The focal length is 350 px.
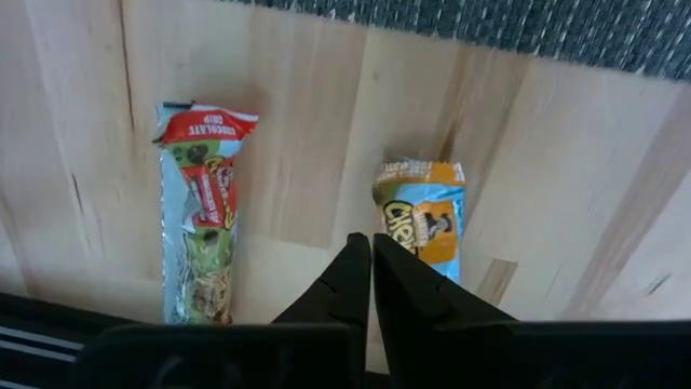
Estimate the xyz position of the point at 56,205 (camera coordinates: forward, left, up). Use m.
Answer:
(0.179, 0.148, -0.006)

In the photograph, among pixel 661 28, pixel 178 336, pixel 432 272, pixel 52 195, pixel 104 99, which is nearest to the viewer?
pixel 178 336

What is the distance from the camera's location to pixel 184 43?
135 mm

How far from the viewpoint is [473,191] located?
5.85 inches

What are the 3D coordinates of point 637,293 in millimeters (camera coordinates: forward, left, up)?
(161, -136, -46)

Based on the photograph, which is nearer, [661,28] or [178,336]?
[178,336]

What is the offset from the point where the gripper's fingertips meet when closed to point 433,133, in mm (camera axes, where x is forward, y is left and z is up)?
(30, -25, 42)

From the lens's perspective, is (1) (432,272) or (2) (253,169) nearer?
(1) (432,272)

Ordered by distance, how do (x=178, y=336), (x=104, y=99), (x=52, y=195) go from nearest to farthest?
1. (x=178, y=336)
2. (x=104, y=99)
3. (x=52, y=195)

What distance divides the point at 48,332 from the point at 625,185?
30.3cm

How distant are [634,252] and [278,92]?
167mm

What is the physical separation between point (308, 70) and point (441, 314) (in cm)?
10.4

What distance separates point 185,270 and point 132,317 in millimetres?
87

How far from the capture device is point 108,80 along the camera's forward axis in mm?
145

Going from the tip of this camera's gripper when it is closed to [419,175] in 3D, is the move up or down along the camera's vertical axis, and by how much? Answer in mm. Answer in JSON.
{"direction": "up", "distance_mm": 25}

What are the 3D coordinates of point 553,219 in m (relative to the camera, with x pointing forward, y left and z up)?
(0.150, -0.090, -0.011)

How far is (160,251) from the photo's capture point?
0.18 meters

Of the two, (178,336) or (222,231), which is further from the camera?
(222,231)

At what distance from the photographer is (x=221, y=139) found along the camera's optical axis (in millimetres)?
132

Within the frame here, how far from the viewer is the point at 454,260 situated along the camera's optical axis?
14.7 cm

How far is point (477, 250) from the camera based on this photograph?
6.35 inches

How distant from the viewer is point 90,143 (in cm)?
16.0

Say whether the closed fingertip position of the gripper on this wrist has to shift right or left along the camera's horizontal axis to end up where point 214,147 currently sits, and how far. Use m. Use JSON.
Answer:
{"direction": "left", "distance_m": 0.058}

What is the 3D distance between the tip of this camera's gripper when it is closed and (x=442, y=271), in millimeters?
51

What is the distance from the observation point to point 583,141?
13.4cm

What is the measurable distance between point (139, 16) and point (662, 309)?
0.26 meters

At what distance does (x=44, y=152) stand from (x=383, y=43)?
16.5 centimetres
